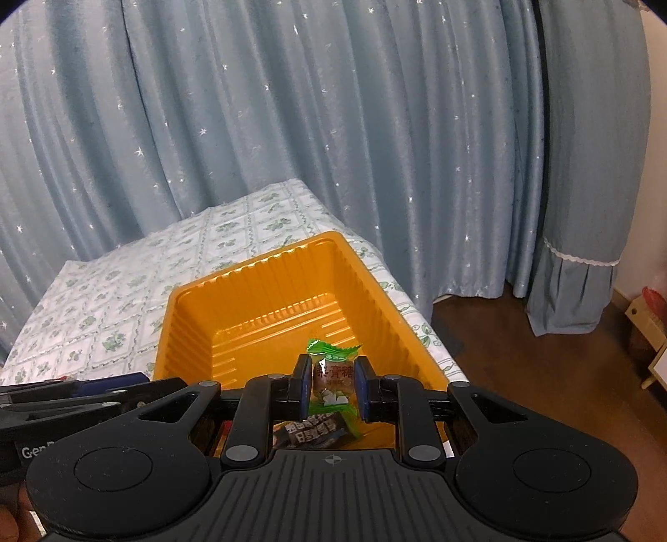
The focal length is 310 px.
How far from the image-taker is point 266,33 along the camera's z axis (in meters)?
0.589

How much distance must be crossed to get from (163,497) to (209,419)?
0.115ft

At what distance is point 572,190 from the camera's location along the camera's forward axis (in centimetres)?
74.3

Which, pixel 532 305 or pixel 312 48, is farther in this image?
pixel 532 305

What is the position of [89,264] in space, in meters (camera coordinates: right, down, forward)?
(-0.696, -0.070, 0.705)

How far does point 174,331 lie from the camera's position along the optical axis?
29.4 cm

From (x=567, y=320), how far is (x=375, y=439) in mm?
1221

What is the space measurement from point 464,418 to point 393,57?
2.858 ft

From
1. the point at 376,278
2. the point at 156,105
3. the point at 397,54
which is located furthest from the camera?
the point at 397,54

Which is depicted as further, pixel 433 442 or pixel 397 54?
pixel 397 54

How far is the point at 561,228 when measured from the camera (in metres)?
0.854

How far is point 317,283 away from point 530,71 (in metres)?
1.041

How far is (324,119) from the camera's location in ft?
2.603

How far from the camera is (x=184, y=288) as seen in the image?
1.117 feet

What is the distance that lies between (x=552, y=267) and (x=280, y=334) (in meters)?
1.082

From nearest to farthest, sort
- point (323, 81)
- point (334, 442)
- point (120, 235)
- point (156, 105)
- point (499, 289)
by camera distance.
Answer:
1. point (334, 442)
2. point (156, 105)
3. point (323, 81)
4. point (120, 235)
5. point (499, 289)

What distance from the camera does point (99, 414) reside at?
8.7 cm

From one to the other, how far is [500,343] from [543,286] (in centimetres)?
29.3

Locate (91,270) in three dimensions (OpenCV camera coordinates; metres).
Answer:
(-0.640, -0.049, 0.659)

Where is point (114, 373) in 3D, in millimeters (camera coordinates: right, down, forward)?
(-295, 116, 342)

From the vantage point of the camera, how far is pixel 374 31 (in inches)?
23.61

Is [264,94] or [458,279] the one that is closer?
[264,94]

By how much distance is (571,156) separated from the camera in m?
0.690
